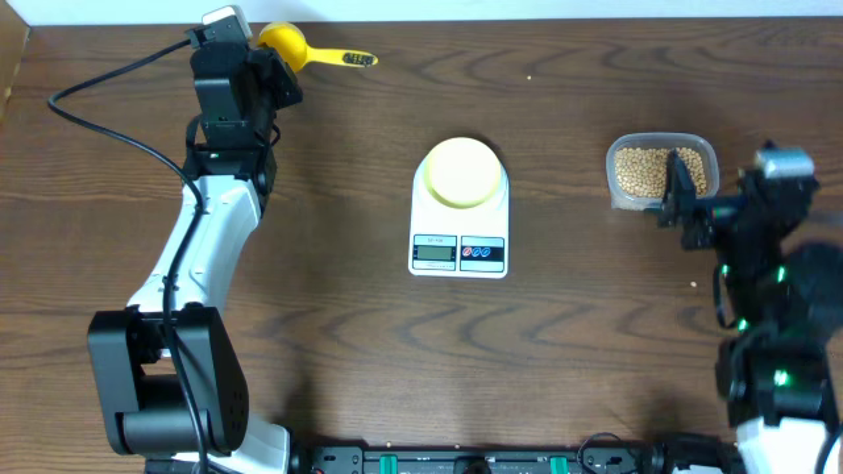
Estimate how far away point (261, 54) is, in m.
0.722
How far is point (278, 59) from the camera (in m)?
0.709
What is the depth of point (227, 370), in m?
0.470
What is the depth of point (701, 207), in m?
0.577
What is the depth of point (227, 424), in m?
0.464
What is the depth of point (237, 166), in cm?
60.2
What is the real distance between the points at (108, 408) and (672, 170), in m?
0.571
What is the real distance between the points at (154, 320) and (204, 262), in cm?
6.2
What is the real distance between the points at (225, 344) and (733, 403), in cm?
43.2
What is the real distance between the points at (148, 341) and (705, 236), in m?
0.522
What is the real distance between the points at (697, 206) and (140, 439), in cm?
53.2
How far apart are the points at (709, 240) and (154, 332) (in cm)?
52.4
